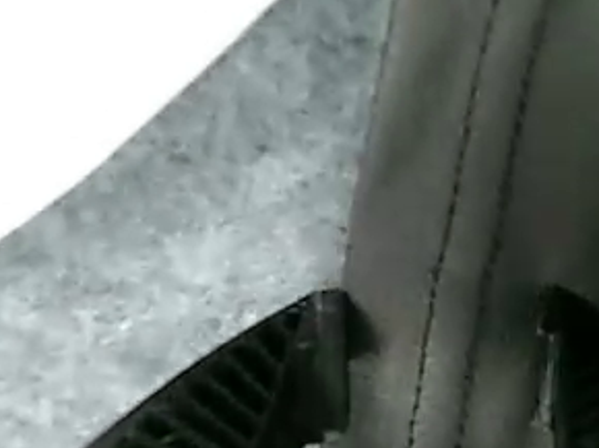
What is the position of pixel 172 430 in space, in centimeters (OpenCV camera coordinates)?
(-1.3, 2.2, 10.2)

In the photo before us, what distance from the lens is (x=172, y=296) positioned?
0.12 metres

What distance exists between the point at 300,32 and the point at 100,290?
4.1 centimetres

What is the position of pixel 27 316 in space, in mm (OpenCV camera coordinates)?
(-33, 11, 120)

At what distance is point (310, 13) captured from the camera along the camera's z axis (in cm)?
10.0

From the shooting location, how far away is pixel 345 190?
11.0 cm

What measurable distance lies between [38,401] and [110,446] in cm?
2.9

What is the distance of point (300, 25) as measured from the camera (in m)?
0.10

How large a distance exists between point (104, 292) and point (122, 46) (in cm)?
3.2

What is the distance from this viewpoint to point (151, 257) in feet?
0.38

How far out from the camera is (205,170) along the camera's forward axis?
0.11 m

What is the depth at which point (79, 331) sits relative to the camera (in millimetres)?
121

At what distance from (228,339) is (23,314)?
2.5 centimetres

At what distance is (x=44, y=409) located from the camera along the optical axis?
12.6 cm

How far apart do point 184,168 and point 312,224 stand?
1.6 cm

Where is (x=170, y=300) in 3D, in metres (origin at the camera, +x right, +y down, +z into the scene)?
(-0.016, 0.009, 0.118)

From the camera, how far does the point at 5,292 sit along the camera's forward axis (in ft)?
0.39
